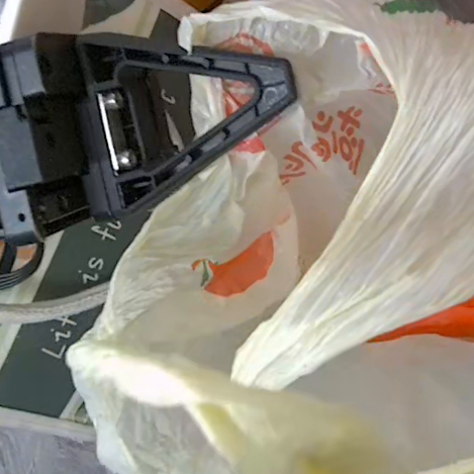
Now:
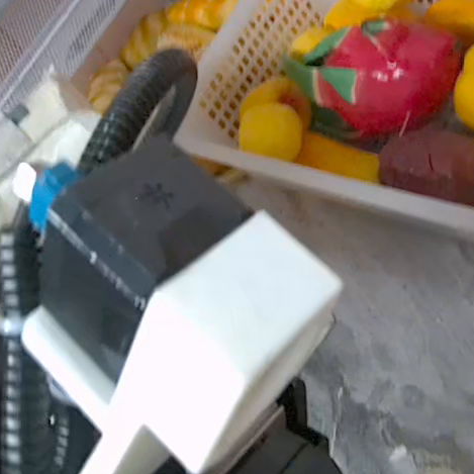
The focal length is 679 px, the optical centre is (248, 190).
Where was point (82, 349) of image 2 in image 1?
moved
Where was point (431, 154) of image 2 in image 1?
out of view
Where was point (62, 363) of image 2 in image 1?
moved
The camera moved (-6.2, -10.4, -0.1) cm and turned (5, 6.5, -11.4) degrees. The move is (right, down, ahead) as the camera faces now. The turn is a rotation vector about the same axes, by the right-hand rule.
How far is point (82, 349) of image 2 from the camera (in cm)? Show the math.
Match in image 1: it moved, so can't triangulate
Depth ≈ 11.8 cm
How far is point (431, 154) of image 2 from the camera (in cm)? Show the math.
Match in image 1: out of view, so can't triangulate
Depth ≈ 49.3 cm
